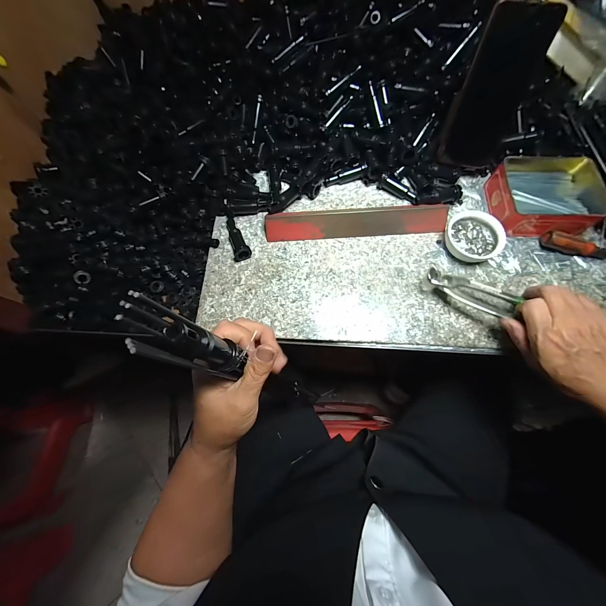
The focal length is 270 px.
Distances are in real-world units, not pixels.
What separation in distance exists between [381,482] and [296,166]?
0.43 meters

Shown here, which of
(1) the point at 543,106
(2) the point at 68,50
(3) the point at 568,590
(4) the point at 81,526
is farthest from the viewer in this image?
(4) the point at 81,526

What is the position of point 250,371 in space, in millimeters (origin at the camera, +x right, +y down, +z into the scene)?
(-43, 56, 219)

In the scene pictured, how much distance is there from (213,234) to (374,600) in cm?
42.5

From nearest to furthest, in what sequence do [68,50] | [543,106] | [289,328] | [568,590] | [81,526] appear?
1. [568,590]
2. [289,328]
3. [543,106]
4. [68,50]
5. [81,526]

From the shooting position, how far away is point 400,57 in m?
0.40

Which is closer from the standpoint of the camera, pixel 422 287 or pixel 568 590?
pixel 568 590

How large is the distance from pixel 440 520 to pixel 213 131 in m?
0.58

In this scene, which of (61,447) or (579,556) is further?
(61,447)

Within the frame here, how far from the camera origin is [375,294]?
0.37m

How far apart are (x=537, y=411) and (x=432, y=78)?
33.66 inches

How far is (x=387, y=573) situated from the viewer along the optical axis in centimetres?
20.5

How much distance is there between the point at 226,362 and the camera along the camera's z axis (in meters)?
0.20

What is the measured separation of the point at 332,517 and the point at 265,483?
0.14 meters

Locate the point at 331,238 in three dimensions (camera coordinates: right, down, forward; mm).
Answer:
(43, -96, 403)

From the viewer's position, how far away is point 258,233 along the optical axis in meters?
0.41

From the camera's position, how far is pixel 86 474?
3.479ft

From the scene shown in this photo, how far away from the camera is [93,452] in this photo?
108.4 centimetres

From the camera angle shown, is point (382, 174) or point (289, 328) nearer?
point (289, 328)

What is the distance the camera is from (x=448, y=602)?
0.17 m

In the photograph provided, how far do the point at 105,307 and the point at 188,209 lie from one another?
0.594 feet

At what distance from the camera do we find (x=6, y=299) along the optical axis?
35.8cm

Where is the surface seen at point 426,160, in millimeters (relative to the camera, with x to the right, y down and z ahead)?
(189, -217, 414)
